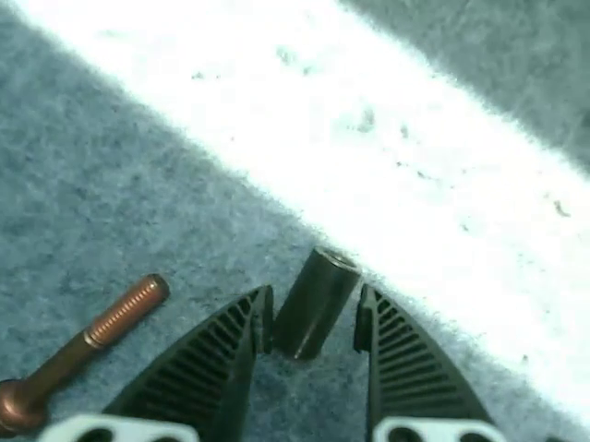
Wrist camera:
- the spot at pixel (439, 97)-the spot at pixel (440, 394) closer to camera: spot at pixel (440, 394)
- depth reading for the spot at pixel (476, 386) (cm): 15
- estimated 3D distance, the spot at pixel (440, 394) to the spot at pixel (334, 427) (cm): 8
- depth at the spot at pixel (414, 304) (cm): 15
